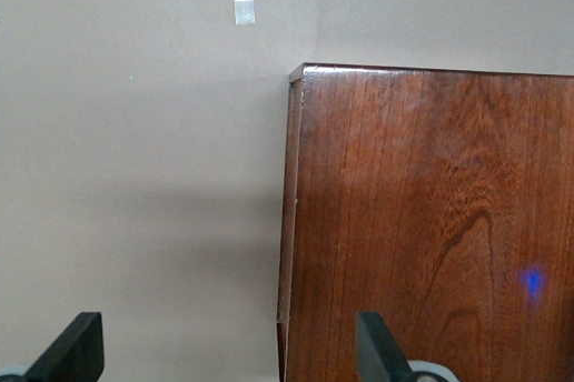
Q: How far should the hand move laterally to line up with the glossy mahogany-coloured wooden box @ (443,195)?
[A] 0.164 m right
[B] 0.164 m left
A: A
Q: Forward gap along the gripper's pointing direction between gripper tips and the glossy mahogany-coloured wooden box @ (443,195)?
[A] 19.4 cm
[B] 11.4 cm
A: A
